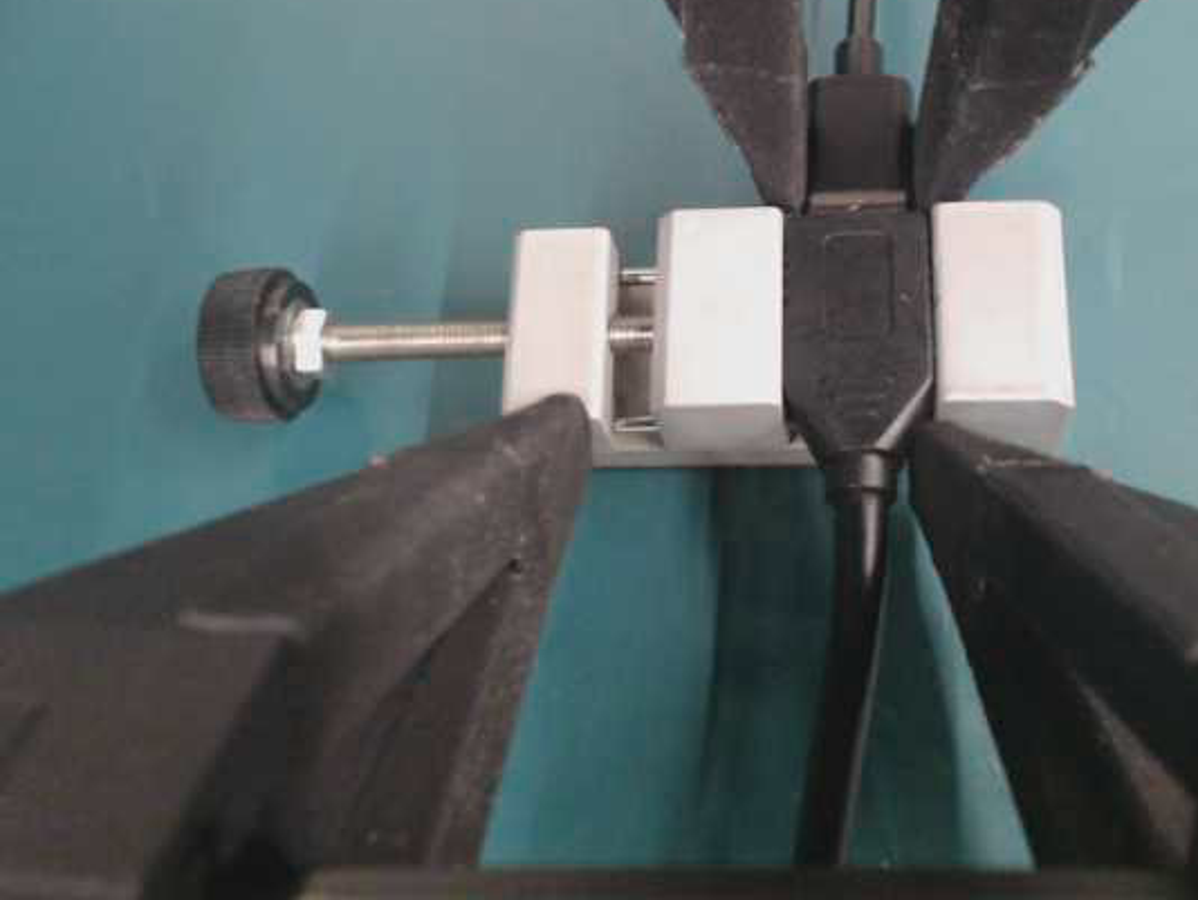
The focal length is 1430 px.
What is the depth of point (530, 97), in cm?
20.5
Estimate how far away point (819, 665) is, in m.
0.170
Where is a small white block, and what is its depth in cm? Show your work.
Pixel: (999, 281)
Edges: (936, 329), (1067, 326)
Apparent size = √((1067 - 936)² + (329 - 326)²) = 131 px
True size ≈ 1.4 cm
Distance from the camera = focal length · true size / apparent size = 1430 · 1.4 / 131 = 15.3 cm
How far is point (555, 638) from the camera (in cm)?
17.4
